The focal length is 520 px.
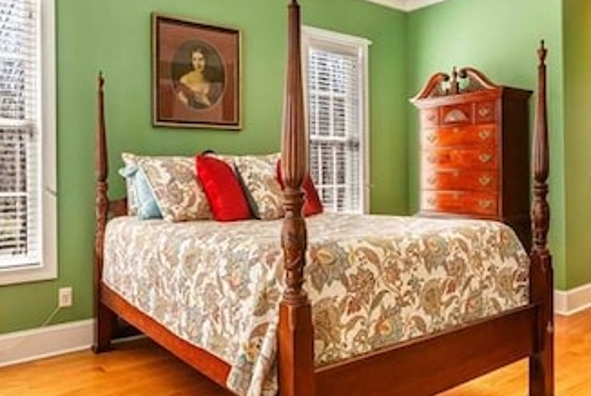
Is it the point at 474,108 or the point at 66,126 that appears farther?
the point at 474,108

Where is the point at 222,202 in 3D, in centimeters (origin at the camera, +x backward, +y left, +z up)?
(-304, 42, -2)

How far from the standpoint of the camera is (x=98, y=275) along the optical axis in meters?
3.32

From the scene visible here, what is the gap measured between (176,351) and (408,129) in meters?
3.56

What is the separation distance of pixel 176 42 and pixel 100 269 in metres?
1.60

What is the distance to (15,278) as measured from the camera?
3.11 metres

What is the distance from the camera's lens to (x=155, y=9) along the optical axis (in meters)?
3.52

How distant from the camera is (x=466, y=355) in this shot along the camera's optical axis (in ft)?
7.07

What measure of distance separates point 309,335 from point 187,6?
112 inches

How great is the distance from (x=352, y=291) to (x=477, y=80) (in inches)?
117

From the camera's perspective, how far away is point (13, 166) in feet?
10.3

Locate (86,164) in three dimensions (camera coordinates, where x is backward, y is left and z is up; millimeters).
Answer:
(-3335, 1322, 221)

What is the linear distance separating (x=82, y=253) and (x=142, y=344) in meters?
0.70

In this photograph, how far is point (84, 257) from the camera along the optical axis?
11.0ft

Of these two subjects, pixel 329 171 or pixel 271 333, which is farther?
pixel 329 171

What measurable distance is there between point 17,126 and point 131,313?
4.28ft

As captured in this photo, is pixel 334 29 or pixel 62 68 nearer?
pixel 62 68

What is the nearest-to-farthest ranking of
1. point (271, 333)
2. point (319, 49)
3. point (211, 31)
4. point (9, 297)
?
point (271, 333)
point (9, 297)
point (211, 31)
point (319, 49)

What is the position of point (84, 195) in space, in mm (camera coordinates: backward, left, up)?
(-3352, 1335, 26)

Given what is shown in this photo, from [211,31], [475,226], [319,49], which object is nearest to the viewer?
[475,226]

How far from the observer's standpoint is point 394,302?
1886mm

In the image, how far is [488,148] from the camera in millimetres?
3922

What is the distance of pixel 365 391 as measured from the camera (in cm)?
182
